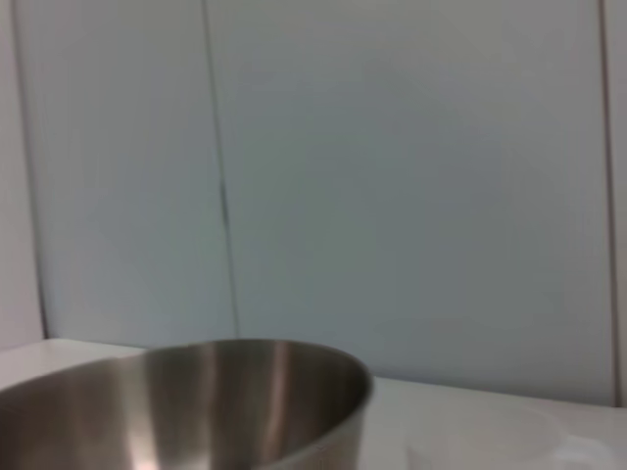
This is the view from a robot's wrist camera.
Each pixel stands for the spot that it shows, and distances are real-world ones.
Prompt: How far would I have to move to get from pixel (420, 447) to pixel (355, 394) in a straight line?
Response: ~12.8 centimeters.

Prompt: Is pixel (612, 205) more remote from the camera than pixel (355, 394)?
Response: Yes.

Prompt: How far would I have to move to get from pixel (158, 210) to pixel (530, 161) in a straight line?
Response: ~46.0 centimeters.

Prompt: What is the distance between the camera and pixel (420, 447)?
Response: ~43.7 centimeters.

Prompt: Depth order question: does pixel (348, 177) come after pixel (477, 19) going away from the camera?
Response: Yes.

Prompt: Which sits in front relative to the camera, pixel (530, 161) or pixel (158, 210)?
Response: Pixel (530, 161).

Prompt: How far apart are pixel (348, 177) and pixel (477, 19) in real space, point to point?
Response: ~18.3 centimeters.

